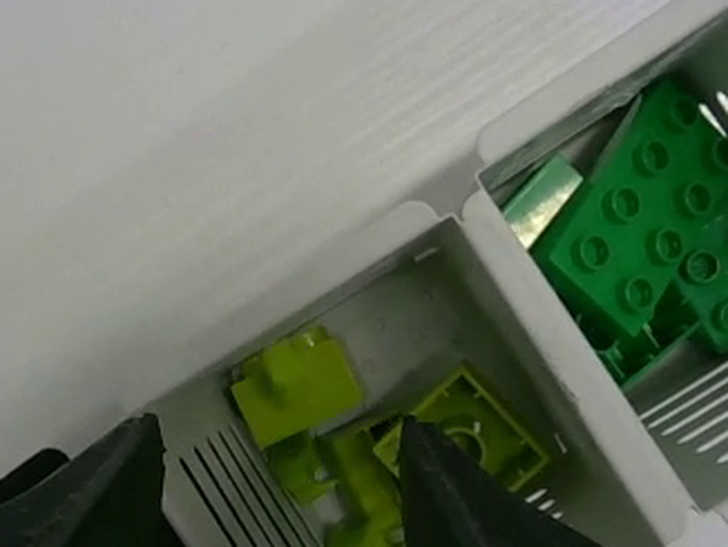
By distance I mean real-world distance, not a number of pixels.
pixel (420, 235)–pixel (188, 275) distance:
12.3 centimetres
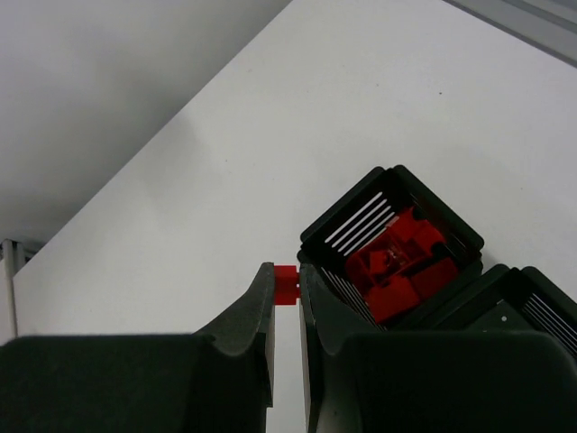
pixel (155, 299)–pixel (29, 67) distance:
35.2 centimetres
